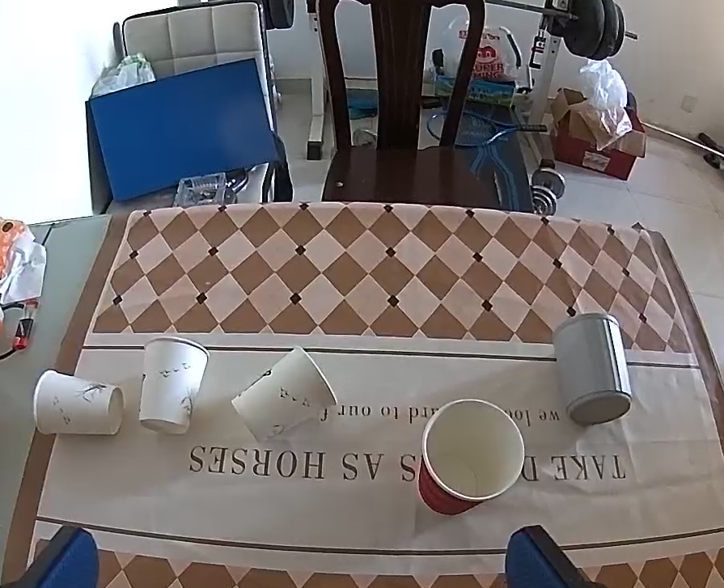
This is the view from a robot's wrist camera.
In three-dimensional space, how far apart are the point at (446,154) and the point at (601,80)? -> 1038 mm or so.
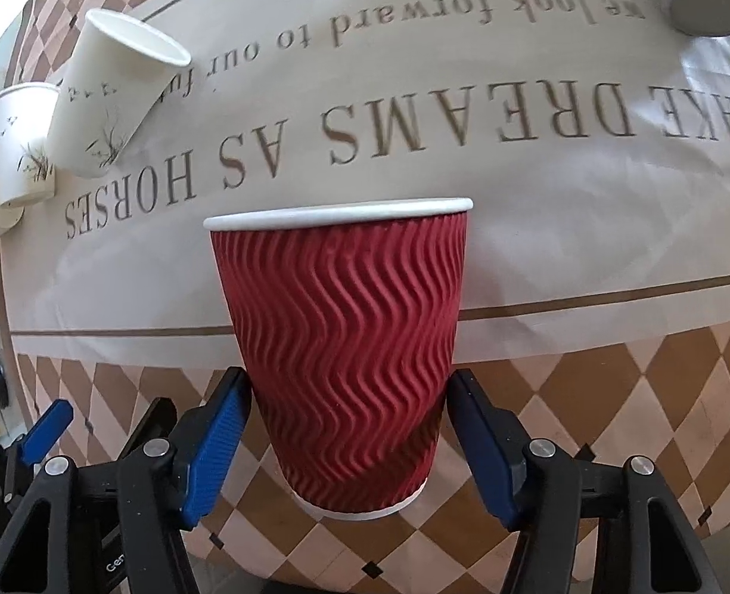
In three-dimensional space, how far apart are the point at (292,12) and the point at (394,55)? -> 68 mm or so.
